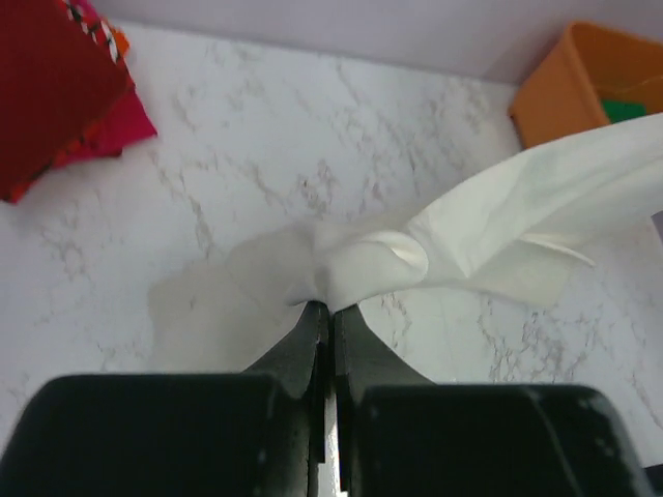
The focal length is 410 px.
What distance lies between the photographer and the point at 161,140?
55.1cm

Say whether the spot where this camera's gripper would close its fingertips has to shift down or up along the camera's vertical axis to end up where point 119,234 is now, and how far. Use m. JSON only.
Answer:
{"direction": "up", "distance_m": 0.038}

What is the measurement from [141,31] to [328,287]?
0.657m

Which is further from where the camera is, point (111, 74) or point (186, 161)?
point (186, 161)

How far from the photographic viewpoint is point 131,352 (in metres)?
0.443

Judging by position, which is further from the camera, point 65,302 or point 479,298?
point 479,298

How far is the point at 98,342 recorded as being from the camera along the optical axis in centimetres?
43.7

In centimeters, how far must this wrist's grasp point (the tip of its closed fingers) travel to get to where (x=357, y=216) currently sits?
45.1

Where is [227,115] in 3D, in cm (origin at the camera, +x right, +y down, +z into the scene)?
(-16.2, -19.9, 59.7)

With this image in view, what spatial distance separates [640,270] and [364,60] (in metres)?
0.628

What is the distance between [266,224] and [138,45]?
1.119ft

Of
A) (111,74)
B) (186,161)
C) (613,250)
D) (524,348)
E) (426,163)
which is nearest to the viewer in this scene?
(111,74)

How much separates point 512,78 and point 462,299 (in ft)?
1.646

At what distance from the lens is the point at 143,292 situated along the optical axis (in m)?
0.470

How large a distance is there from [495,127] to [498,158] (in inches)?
2.86

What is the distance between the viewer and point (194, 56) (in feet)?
2.034

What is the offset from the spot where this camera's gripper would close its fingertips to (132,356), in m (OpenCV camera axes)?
(-0.223, 0.098, 0.292)

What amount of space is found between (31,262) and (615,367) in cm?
81.5

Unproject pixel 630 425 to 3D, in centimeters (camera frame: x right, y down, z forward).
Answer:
(43.4, 25.9, 59.4)

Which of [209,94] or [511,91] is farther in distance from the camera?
[511,91]

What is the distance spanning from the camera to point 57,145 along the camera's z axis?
40.5 centimetres

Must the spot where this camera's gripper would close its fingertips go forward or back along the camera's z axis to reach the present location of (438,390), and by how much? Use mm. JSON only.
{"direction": "back", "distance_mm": 115}

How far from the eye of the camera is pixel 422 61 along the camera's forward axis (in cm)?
74.5

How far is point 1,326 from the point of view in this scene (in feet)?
1.368

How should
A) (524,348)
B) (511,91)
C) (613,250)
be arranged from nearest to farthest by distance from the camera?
1. (524,348)
2. (613,250)
3. (511,91)

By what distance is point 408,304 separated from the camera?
1.850 ft

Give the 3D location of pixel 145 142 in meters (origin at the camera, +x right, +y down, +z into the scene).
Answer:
(-0.258, -0.146, 0.543)
